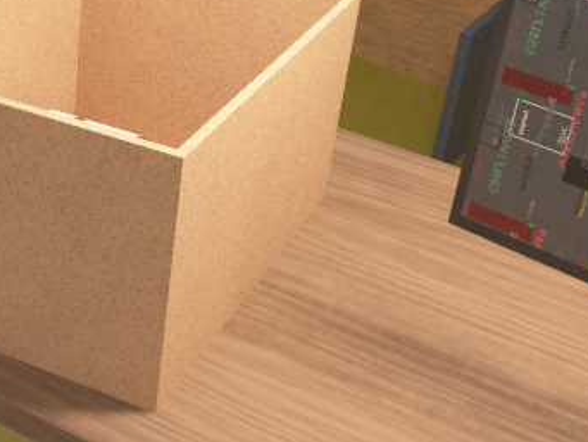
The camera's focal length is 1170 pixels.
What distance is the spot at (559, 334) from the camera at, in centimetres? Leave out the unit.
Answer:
106.3
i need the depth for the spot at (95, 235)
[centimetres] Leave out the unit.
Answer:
83.0
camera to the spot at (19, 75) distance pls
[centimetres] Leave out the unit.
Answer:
112.6
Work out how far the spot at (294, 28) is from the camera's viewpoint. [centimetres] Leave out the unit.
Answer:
113.9
